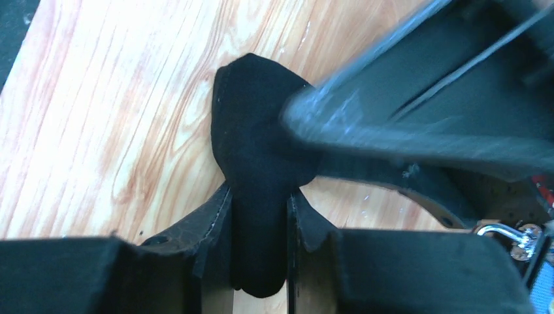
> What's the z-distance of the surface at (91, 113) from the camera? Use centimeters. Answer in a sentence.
The surface at (91, 113) is at a depth of 12.8 cm.
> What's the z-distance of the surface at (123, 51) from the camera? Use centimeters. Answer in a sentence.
The surface at (123, 51) is at a depth of 13.1 cm.
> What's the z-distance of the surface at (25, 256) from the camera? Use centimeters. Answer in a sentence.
The surface at (25, 256) is at a depth of 3.3 cm.
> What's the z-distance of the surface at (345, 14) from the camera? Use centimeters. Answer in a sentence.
The surface at (345, 14) is at a depth of 18.0 cm.
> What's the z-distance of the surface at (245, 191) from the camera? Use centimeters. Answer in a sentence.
The surface at (245, 191) is at a depth of 11.8 cm.
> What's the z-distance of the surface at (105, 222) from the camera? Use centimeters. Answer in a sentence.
The surface at (105, 222) is at a depth of 13.6 cm.
